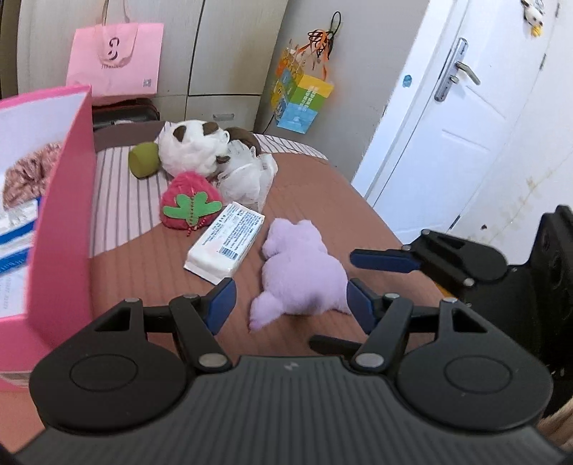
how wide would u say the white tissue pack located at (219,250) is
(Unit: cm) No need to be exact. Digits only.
4
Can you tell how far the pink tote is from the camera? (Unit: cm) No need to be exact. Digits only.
58
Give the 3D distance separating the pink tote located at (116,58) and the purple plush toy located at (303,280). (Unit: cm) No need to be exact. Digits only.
85
